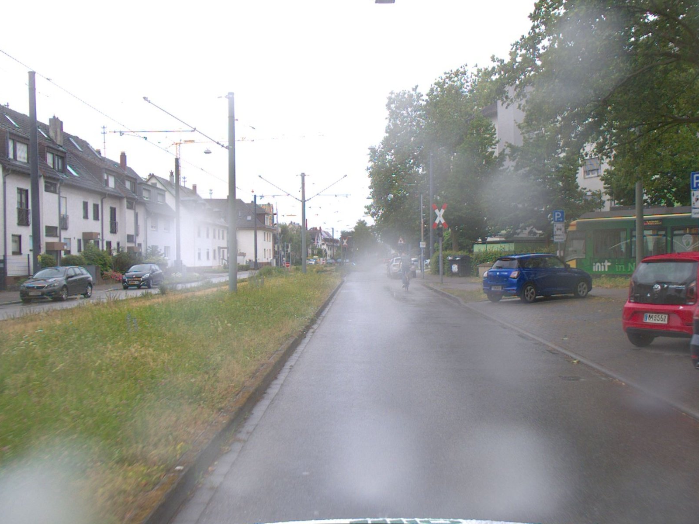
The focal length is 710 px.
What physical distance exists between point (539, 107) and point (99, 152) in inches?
2328

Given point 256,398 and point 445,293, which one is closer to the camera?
point 256,398

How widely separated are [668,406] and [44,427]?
6.04 metres

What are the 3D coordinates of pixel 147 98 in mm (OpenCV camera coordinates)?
(-7124, -5515, 25073)

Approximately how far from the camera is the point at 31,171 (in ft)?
147

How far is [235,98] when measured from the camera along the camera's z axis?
24944mm

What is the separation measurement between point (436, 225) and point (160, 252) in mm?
38690

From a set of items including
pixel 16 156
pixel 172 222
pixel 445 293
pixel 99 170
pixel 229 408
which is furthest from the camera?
pixel 172 222

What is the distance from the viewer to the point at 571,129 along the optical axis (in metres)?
24.5

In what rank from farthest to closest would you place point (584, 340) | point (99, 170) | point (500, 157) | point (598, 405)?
point (99, 170)
point (500, 157)
point (584, 340)
point (598, 405)

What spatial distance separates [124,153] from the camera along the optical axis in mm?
73750

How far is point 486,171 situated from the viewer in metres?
50.8

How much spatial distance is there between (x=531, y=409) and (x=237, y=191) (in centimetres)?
1901

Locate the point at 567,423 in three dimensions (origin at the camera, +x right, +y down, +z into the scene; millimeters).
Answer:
(7966, 5630, 25565)

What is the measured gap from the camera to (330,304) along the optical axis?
23.3m

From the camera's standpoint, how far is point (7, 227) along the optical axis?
4191cm

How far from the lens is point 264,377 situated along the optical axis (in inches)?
325

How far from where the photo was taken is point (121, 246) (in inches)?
2424

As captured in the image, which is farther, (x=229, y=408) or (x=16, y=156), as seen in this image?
(x=16, y=156)

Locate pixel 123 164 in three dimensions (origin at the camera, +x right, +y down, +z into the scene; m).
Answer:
(-23.43, -9.62, 73.79)

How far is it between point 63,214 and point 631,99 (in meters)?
39.7

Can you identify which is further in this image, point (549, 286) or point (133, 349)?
point (549, 286)

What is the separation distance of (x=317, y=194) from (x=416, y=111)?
26171mm
